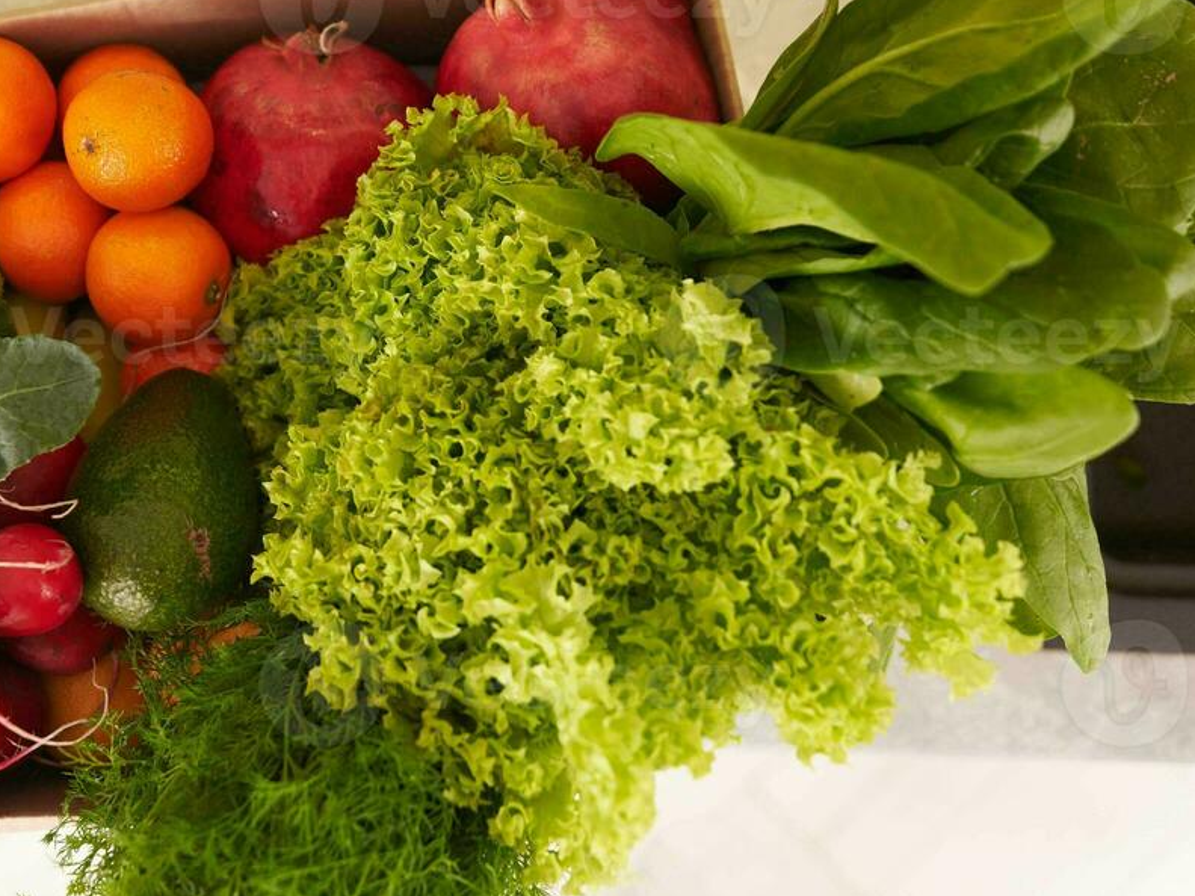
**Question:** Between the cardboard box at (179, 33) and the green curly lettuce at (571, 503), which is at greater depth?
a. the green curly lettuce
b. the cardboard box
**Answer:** b

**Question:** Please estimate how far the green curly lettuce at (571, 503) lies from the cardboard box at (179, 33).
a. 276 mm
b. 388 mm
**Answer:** a

